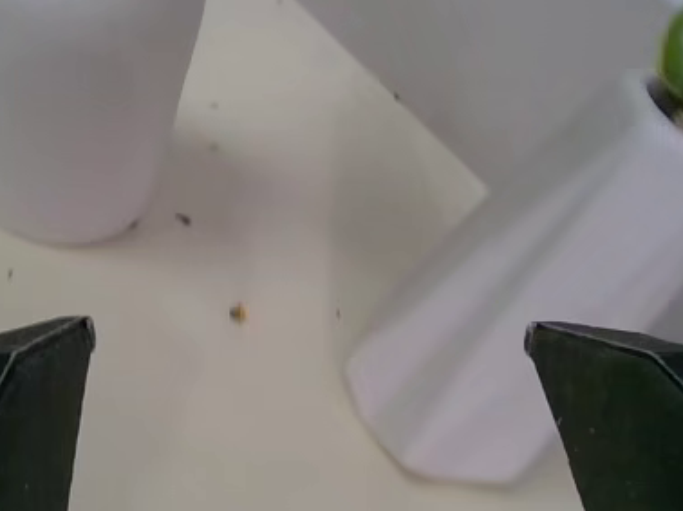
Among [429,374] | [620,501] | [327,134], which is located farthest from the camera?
[327,134]

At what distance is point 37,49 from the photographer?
20.4 cm

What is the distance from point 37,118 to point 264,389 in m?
0.12

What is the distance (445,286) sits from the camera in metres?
0.24

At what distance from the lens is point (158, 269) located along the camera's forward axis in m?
0.28

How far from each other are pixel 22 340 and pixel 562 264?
0.541ft

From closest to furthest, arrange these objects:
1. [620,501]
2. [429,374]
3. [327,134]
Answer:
[620,501]
[429,374]
[327,134]

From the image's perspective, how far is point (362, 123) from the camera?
40.4 centimetres

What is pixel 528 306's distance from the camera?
0.22 m

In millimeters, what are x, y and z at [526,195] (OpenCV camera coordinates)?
(55, -18, 222)

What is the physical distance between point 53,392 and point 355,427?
0.651 feet

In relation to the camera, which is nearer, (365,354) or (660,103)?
(660,103)

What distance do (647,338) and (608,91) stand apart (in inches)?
5.41

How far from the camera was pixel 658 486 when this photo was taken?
0.08 m

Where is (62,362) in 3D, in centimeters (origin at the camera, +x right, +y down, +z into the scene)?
(-3.6, 1.4, 8.7)

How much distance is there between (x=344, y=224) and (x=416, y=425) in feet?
0.37

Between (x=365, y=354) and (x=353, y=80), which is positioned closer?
(x=365, y=354)

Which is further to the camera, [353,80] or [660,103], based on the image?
[353,80]

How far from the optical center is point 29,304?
0.793 feet

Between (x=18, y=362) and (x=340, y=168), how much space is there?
0.30 m

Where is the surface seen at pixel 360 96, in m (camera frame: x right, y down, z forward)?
(0.010, -0.093, 0.421)

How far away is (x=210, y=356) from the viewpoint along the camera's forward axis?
262mm

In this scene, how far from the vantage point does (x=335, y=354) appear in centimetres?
28.9
